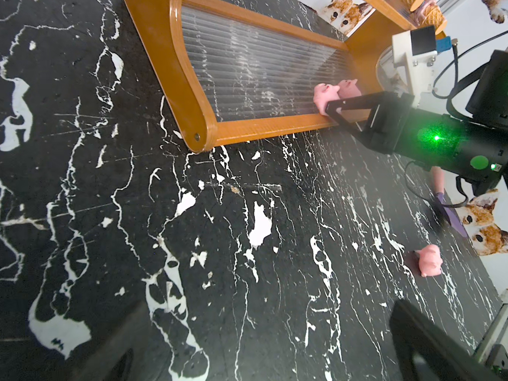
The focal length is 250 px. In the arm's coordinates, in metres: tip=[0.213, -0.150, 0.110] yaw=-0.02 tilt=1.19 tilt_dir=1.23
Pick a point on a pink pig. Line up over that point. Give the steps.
Pink pig: pixel (430, 261)
Going straight down, the gripper lands at: (174, 331)
Error right in the image ≈ 0.368 m
Error up in the image ≈ 0.101 m
Image right, in the arm's axes = (cos(yaw), sin(yaw)) = (cos(-0.02), sin(-0.02)) = (1.000, -0.020)
Image up, in the arm's axes = (-sin(yaw), cos(yaw)) = (0.020, 1.000)
Move = error right × image right + error up × image up = 0.368 × (1.000, -0.020) + 0.101 × (0.020, 1.000) = (0.370, 0.094) m
New position = tip + move = (0.213, -0.150) + (0.370, 0.094) = (0.583, -0.056) m
Distance to move = √(0.370² + 0.094²) = 0.382 m
Lined up before moving (within 0.02 m)? 0.382 ≥ 0.02, so no
